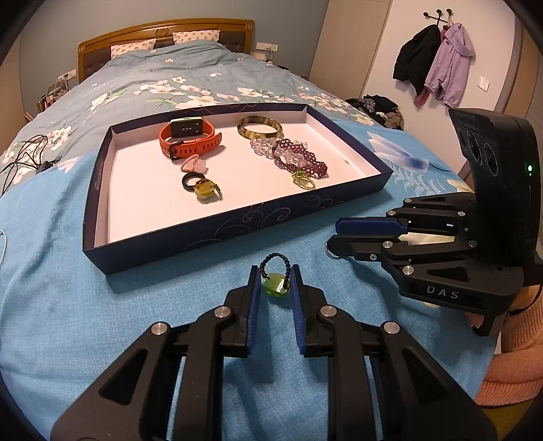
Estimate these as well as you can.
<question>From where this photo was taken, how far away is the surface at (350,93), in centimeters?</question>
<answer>About 177 cm from the camera.</answer>
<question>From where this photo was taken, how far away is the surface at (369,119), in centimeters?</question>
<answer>About 74 cm from the camera.</answer>
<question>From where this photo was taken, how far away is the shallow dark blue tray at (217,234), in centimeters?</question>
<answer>About 14 cm from the camera.</answer>
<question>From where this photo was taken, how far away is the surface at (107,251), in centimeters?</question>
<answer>About 9 cm from the camera.</answer>
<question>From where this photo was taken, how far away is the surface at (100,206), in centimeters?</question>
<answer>About 13 cm from the camera.</answer>
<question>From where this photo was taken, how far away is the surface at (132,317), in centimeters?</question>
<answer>About 10 cm from the camera.</answer>
